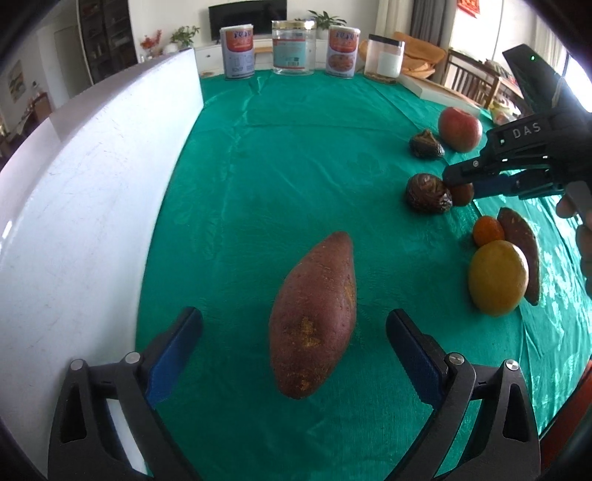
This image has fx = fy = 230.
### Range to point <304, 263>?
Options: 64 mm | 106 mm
106 mm

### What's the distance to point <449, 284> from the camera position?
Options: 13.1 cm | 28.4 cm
13.1 cm

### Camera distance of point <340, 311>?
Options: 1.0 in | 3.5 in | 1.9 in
3.5 in

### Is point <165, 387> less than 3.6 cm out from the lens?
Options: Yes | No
No

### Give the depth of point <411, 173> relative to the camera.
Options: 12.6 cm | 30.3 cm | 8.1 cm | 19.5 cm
19.5 cm

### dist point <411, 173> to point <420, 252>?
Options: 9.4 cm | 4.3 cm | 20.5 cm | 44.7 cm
9.4 cm

